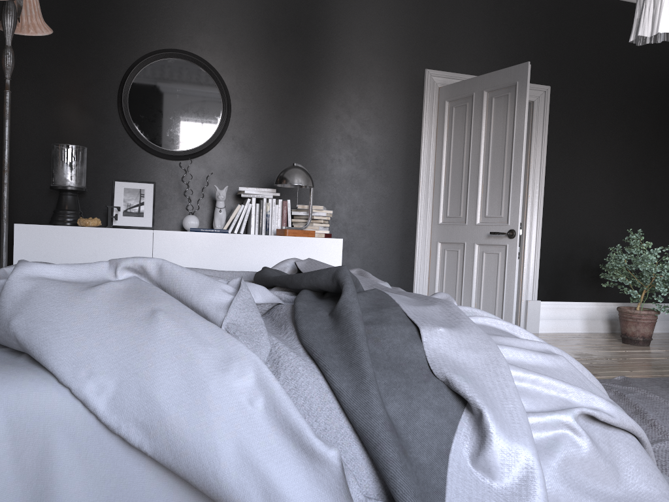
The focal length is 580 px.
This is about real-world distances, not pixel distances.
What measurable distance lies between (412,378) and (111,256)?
134 inches

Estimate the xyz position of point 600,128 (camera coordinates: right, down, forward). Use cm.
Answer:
(281, -142, 612)

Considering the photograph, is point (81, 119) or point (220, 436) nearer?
point (220, 436)

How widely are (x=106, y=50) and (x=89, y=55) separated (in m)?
0.14

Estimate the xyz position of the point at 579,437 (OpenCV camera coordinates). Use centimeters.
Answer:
(57, 40, 134)

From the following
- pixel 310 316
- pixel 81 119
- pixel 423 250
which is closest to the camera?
pixel 310 316

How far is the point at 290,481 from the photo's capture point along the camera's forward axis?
1.17m

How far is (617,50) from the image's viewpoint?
612 centimetres

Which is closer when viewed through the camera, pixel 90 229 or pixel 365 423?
pixel 365 423

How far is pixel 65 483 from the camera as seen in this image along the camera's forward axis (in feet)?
3.98

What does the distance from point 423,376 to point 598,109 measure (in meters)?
5.69

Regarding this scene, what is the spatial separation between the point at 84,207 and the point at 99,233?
0.71 meters

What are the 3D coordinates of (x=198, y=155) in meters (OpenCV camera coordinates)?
(-1.16, -0.91, 4.95)

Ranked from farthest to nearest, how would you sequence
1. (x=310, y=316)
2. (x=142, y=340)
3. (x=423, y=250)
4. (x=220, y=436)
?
(x=423, y=250) → (x=310, y=316) → (x=142, y=340) → (x=220, y=436)

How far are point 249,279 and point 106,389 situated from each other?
1528mm

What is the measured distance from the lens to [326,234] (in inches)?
195

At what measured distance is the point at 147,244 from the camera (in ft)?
14.1

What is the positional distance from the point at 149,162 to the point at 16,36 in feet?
4.46

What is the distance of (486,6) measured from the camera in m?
5.67

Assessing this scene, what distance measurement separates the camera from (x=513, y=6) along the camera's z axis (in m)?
5.75

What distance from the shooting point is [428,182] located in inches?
220

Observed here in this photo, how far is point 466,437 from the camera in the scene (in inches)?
51.2

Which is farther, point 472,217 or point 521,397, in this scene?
point 472,217
